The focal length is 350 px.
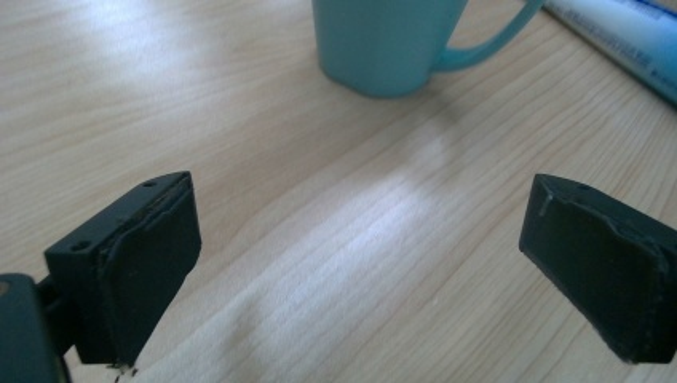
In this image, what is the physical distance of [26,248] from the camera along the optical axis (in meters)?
0.138

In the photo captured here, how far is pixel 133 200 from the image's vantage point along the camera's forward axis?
0.224 feet

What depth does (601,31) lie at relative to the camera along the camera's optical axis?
228 mm

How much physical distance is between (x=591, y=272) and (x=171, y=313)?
0.131 metres

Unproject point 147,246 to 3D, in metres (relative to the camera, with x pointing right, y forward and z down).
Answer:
(-0.036, 0.065, 0.010)

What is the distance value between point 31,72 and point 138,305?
207 mm

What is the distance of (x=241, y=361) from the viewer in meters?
0.121

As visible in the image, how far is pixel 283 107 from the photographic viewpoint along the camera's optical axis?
18.9 centimetres

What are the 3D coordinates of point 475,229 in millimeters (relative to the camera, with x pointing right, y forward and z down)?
(61, 156, 17)

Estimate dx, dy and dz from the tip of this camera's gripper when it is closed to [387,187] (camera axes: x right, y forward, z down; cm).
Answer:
(1.3, 5.3, -0.4)

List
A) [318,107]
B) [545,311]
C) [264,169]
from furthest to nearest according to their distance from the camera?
[318,107]
[264,169]
[545,311]

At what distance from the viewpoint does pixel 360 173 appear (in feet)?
0.553

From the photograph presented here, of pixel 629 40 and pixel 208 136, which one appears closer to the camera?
pixel 208 136

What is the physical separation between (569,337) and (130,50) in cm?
26.8

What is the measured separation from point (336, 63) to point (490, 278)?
133 mm

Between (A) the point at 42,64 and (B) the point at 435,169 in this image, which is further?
(A) the point at 42,64

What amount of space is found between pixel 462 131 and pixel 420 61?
4.4 cm

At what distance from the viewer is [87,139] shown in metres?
0.169

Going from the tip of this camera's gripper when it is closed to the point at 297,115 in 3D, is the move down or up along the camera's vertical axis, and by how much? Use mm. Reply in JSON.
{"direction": "up", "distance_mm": 43}

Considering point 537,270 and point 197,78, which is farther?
point 197,78

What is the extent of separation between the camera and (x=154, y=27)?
0.727 feet

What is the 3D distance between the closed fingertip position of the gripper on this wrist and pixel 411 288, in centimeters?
5.0

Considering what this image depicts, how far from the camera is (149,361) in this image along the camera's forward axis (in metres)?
0.120

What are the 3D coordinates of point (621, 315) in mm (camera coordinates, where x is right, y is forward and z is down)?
(50, 60, 22)

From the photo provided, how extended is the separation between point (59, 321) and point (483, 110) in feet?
0.664

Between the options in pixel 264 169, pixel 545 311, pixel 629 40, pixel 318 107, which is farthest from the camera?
pixel 629 40

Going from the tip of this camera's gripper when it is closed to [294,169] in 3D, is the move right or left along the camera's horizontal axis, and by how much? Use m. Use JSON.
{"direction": "left", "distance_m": 0.031}
